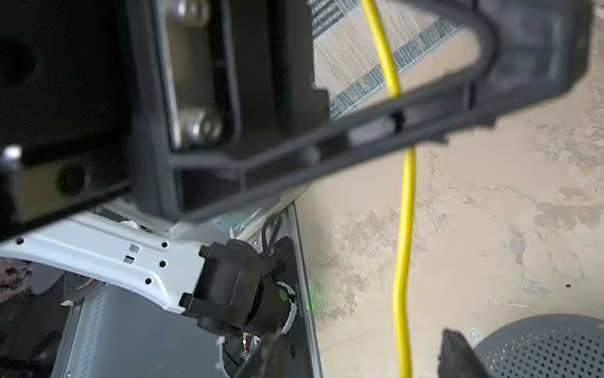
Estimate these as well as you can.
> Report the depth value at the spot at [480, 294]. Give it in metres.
0.381 m.
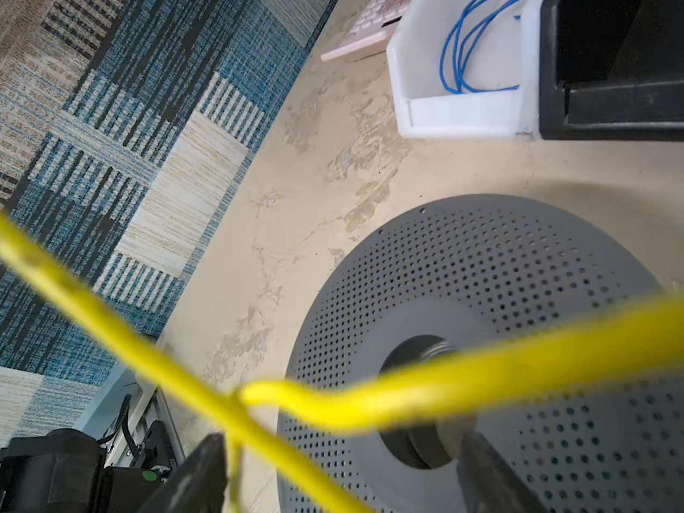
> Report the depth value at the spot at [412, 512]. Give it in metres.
0.151 m.
